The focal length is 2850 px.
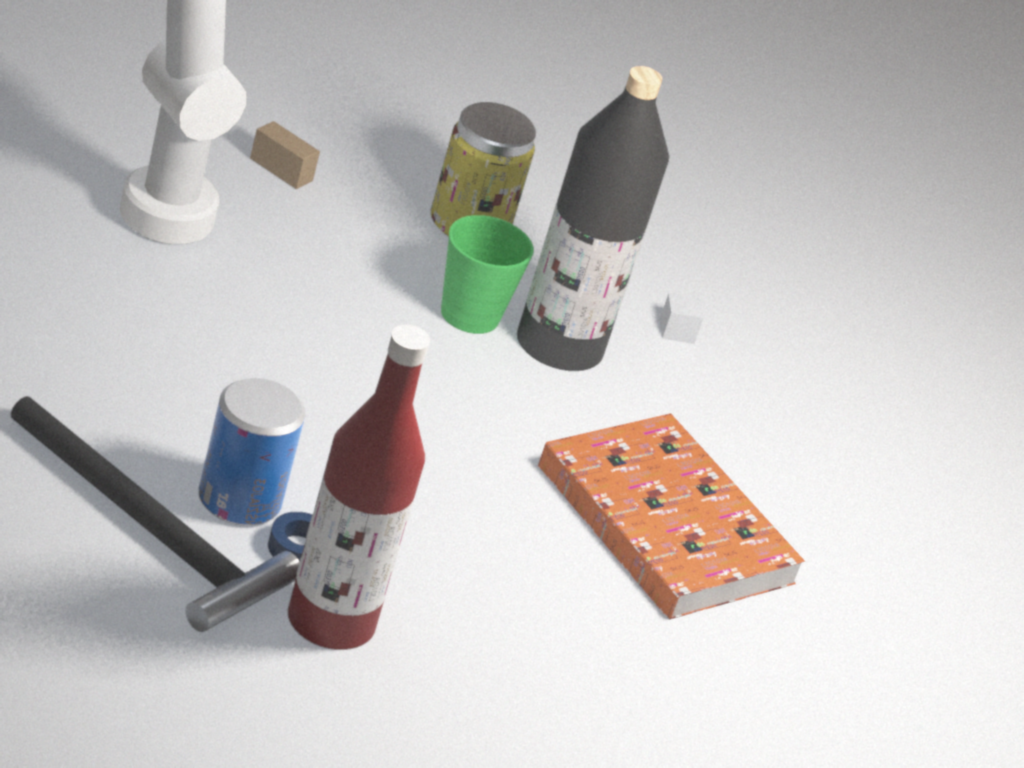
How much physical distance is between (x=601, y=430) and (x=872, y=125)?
778mm

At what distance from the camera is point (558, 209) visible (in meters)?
2.663

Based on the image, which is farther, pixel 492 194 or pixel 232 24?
pixel 232 24

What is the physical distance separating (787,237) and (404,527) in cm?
85.4

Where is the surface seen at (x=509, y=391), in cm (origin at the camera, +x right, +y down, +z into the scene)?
(-0.2, 0.7, 268.9)

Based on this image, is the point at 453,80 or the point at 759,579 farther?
the point at 453,80

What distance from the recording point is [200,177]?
272.9 centimetres

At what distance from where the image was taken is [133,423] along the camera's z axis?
251.8 centimetres

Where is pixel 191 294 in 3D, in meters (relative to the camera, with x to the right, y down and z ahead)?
(-0.302, -0.084, 2.686)

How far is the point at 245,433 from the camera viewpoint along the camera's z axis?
2.382 m

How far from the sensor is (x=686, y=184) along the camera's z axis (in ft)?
10.012

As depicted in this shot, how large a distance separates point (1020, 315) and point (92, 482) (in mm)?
1078

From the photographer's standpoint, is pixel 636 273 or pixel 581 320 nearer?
pixel 581 320

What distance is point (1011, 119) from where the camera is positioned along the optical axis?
10.950ft

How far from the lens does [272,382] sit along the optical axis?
7.978ft

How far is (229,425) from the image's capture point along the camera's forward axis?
7.833ft

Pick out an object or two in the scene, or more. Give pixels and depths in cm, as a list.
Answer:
- can (251, 451): 239.2 cm
- cup (482, 271): 268.8 cm

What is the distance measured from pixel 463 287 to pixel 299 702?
55.5cm
